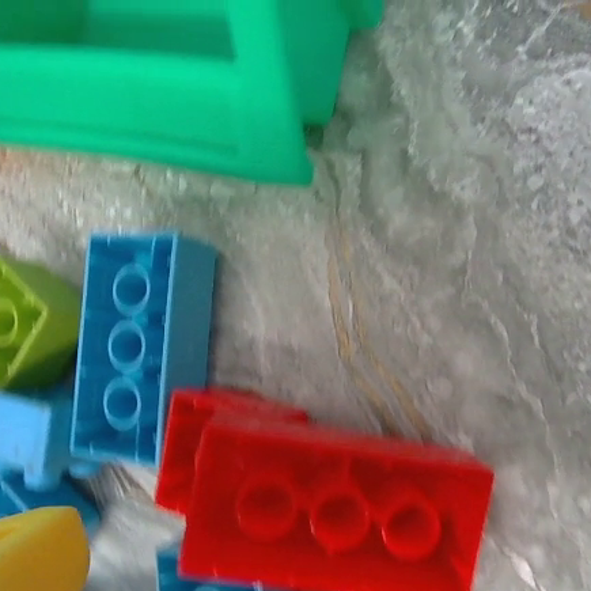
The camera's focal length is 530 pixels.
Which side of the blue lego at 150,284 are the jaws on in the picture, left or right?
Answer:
right
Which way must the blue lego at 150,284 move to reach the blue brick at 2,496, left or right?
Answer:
left
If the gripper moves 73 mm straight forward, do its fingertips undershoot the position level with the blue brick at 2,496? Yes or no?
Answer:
no
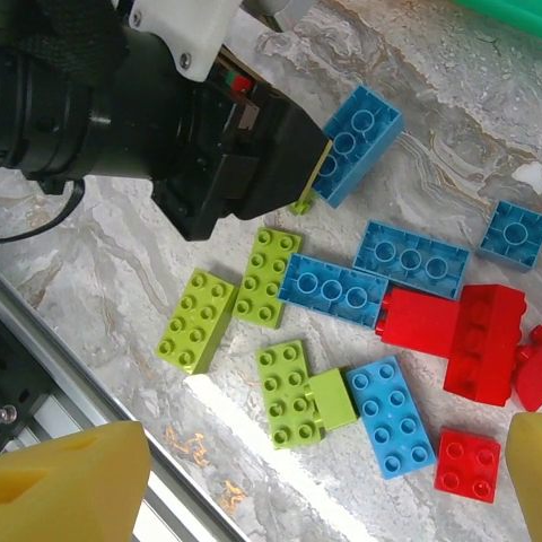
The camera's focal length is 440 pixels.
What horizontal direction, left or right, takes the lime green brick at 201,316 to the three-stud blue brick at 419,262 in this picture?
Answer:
right
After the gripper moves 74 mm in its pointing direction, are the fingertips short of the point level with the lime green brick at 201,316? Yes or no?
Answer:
yes
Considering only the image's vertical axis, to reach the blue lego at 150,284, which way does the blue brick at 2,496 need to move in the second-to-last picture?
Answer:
up
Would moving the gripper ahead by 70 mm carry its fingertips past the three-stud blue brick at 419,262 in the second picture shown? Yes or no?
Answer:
no
